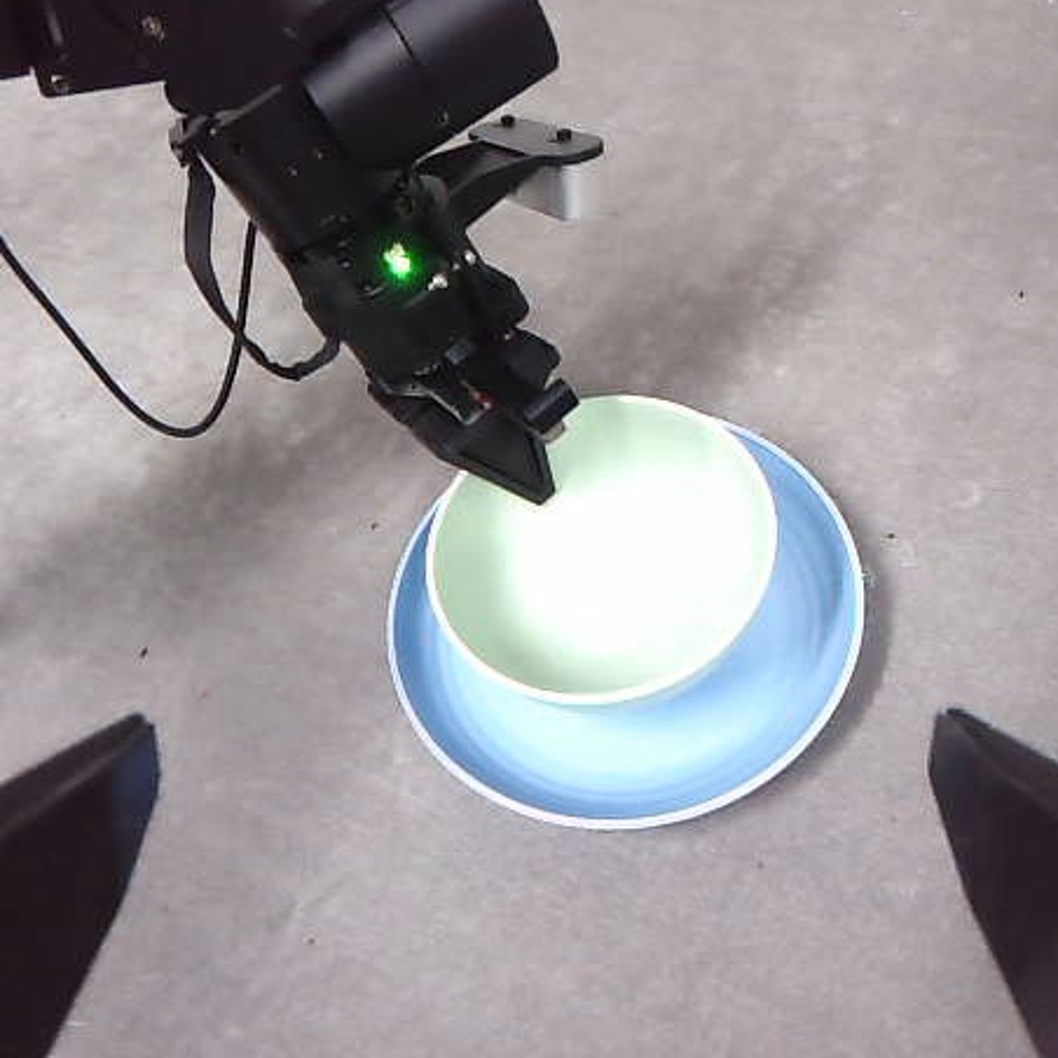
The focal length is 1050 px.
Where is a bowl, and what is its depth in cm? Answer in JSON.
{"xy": [595, 553], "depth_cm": 45.6}
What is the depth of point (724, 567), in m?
0.429
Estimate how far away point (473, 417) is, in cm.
39.3
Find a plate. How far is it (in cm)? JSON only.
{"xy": [782, 684], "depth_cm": 42.7}
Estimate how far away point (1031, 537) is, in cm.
45.0
